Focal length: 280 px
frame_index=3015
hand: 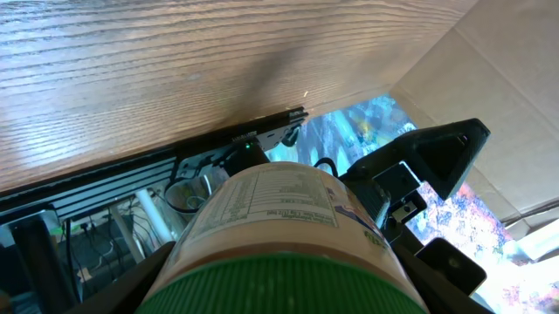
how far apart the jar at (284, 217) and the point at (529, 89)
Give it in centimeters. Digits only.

74.8

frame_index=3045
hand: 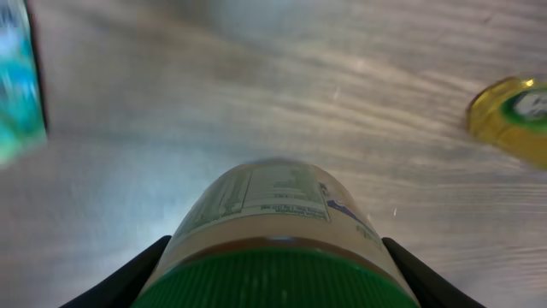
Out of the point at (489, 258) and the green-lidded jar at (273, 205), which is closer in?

green-lidded jar at (273, 205)

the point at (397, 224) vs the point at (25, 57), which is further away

point at (397, 224)

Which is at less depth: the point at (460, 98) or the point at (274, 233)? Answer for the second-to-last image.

point at (274, 233)

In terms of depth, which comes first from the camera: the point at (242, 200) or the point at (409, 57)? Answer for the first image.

point at (242, 200)

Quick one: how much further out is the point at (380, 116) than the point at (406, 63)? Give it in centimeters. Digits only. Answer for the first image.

17.3

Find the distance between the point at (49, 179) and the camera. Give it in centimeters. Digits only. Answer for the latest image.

17.1

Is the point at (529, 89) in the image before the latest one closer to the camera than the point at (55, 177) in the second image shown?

no

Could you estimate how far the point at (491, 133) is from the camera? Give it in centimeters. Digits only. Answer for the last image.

20.0

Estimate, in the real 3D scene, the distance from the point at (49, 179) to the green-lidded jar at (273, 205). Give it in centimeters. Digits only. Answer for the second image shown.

17.2

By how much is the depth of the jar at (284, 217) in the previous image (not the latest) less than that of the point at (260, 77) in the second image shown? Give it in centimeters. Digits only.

10.2

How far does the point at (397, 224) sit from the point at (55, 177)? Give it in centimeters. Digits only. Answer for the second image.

27.4

